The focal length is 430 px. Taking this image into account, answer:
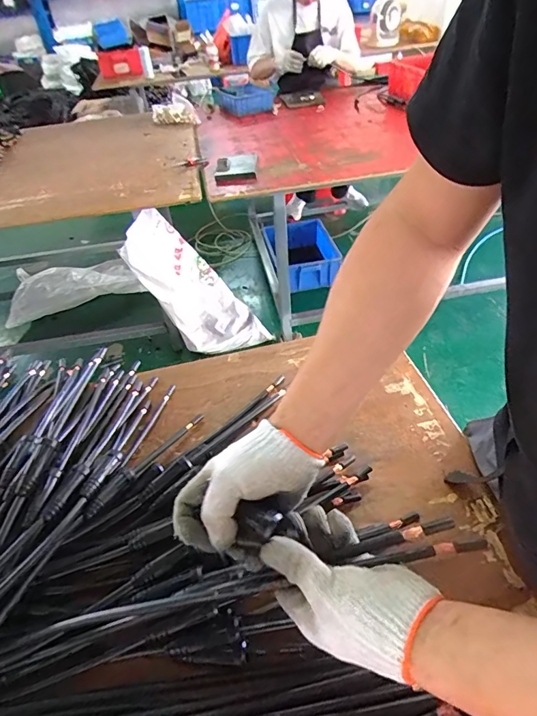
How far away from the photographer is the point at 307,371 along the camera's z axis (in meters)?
0.400

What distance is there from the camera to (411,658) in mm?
284

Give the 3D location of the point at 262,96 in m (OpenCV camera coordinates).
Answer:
(-0.032, -1.274, 2.074)

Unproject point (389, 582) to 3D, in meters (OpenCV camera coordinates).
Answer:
(0.092, 0.171, 0.325)

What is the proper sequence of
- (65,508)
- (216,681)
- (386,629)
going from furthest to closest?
(65,508) > (216,681) > (386,629)

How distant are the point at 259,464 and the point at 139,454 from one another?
34.4 centimetres

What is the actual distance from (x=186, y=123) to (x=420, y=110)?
191.3 cm

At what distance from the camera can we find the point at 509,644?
10.65 inches

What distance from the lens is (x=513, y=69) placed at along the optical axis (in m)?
0.237

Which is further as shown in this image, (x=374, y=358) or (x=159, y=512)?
(x=159, y=512)

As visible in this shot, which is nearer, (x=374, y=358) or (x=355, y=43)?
(x=374, y=358)

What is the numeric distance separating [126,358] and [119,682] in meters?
1.622

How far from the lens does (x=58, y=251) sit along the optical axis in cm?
242.9

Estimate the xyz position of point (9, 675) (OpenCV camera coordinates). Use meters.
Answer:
(-0.270, 0.330, 0.443)

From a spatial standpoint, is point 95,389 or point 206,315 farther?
point 206,315

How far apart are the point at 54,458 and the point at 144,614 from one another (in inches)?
10.12

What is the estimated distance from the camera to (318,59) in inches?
84.54

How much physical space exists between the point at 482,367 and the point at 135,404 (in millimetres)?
1495

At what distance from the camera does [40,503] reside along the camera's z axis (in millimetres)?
535

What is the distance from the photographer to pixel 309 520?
0.393 meters

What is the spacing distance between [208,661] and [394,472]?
32.9cm

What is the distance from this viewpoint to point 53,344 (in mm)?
1803

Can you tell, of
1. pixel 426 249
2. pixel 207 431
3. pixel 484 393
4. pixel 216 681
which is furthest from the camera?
pixel 484 393
